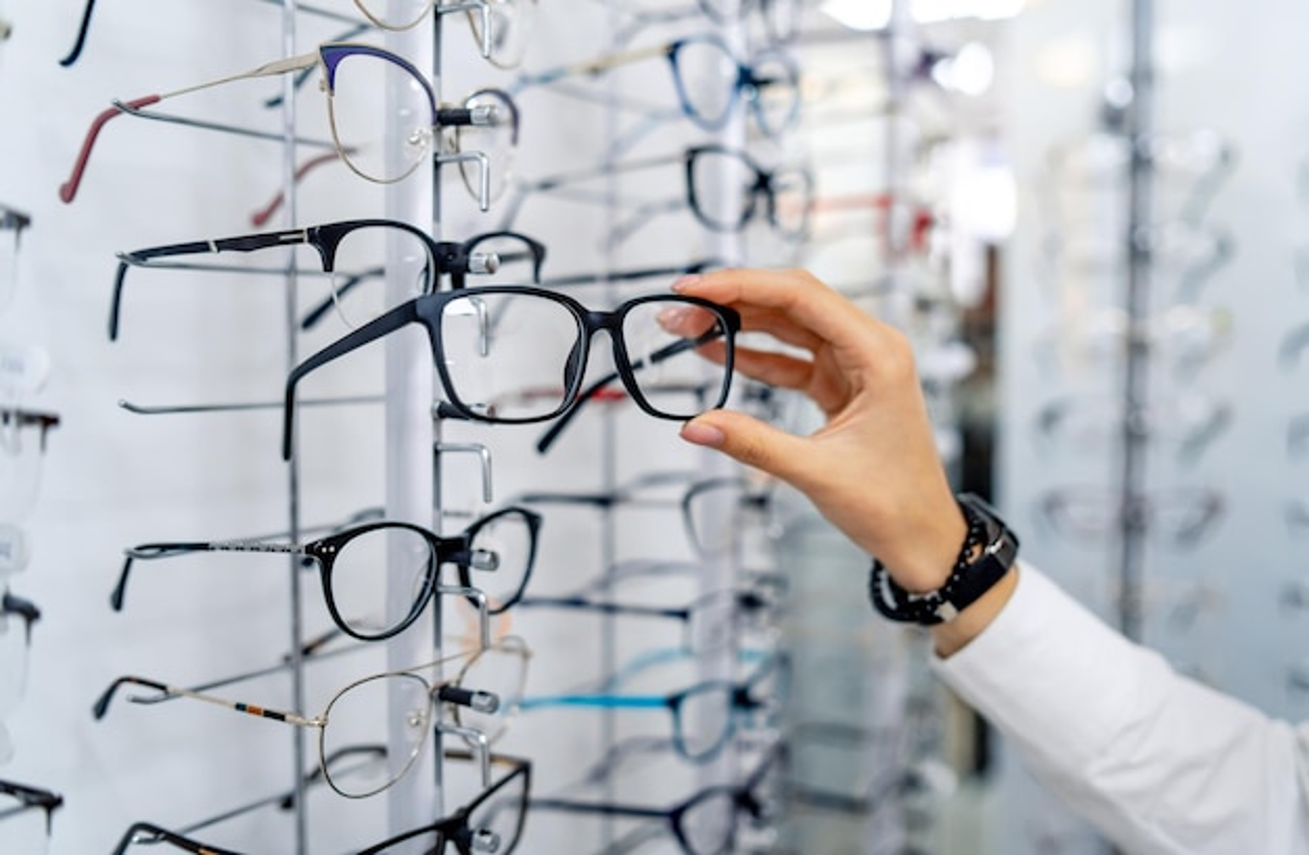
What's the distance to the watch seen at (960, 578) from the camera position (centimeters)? 78 centimeters.
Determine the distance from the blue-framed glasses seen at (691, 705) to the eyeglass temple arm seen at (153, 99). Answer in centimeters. 45 centimeters.
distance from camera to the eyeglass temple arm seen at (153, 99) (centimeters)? 63 centimeters.
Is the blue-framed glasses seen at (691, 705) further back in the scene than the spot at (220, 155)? Yes.
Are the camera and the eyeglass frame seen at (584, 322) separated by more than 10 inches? Yes.
